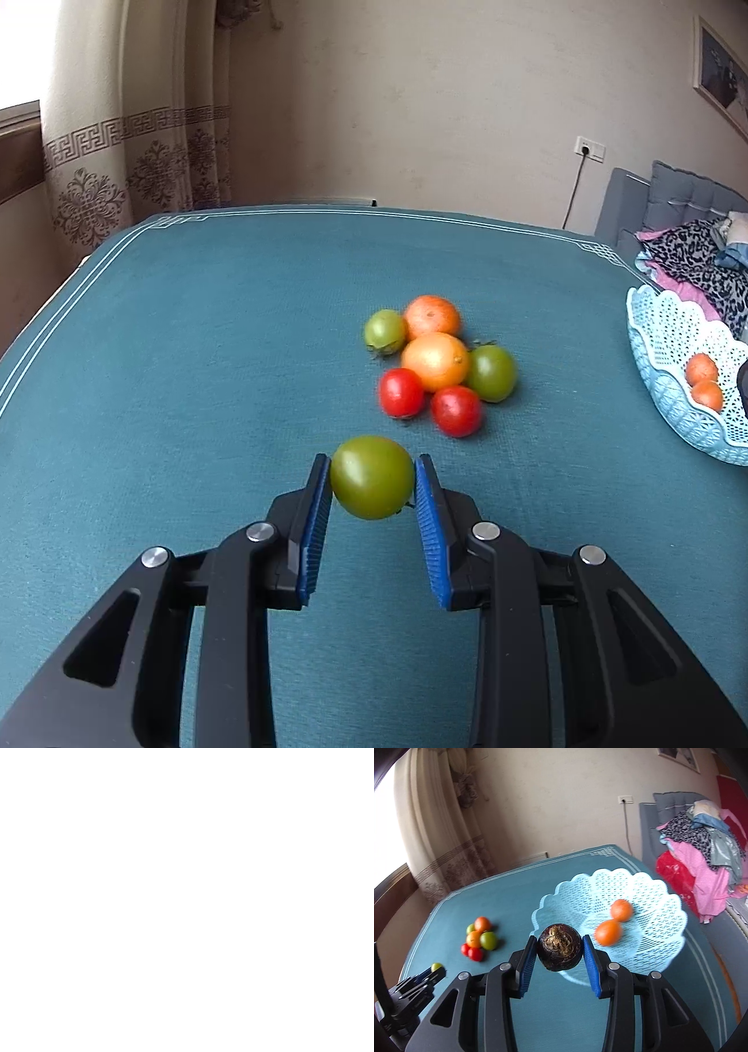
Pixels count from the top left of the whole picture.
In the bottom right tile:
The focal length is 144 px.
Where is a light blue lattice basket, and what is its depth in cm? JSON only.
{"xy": [654, 893], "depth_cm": 20.0}
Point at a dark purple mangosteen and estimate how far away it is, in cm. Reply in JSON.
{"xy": [559, 950], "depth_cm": 10.3}
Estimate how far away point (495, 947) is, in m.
0.245
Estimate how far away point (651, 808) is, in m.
1.058
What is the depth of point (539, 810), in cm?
116.9
